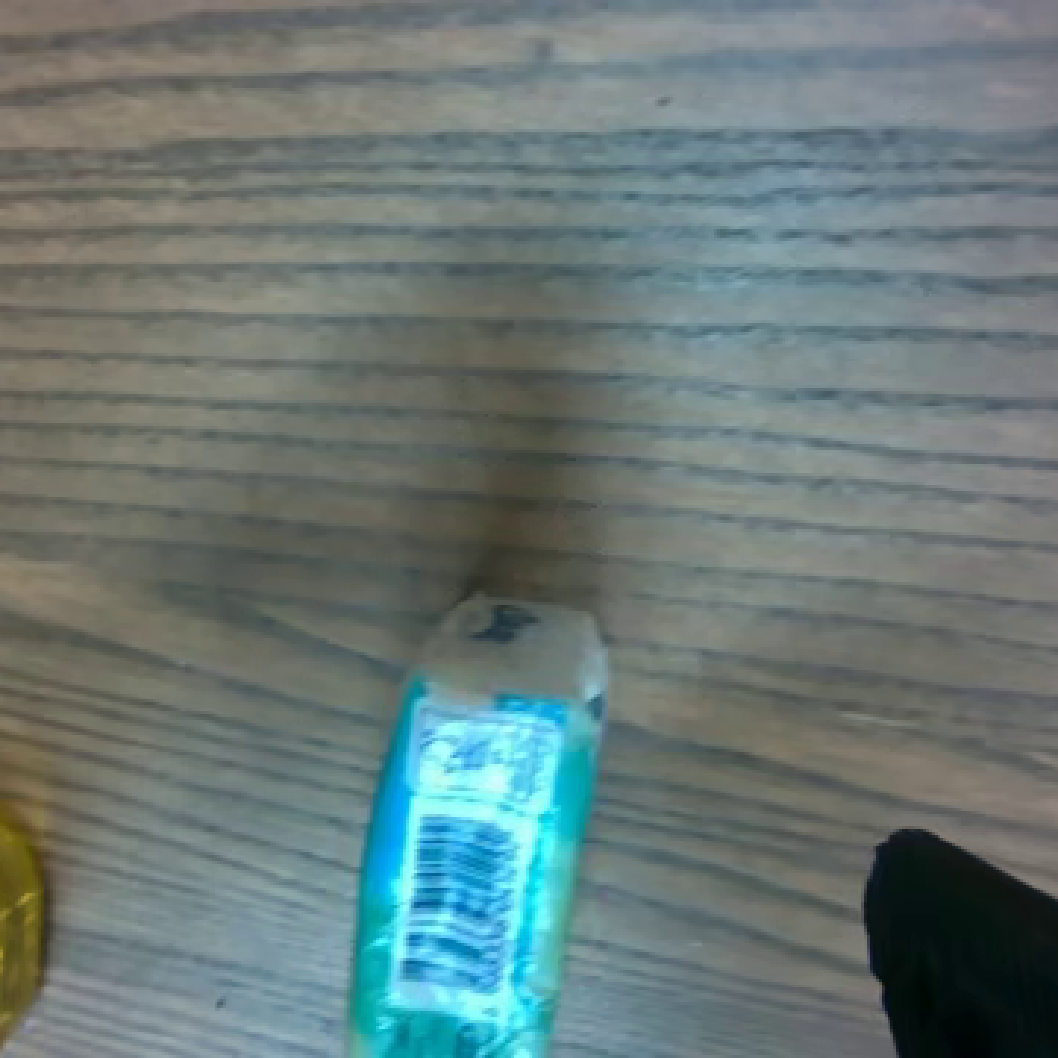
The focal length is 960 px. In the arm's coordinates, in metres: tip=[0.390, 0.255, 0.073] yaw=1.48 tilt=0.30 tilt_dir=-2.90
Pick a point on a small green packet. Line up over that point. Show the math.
Small green packet: at (483, 803)
Going straight down, the gripper lands at: (433, 770)
Error right in the picture: about 0.006 m
Error up in the picture: about -0.003 m
Picture right, in the arm's axes = (cos(yaw), sin(yaw)) = (cos(1.48), sin(1.48)) = (0.091, 0.996)
Picture up, in the arm's axes = (-sin(yaw), cos(yaw)) = (-0.996, 0.091)
Move = error right * picture right + error up * picture up = 0.006 * (0.091, 0.996) + (-0.003) * (-0.996, 0.091) = (0.004, 0.006) m
Goal = tip + move = (0.390, 0.255) + (0.004, 0.006) = (0.394, 0.261) m
Distance to move = sqrt(0.004^2 + 0.006^2) = 0.007 m
Lined up to begin with (within 0.02 m)? 0.007 < 0.02, so yes
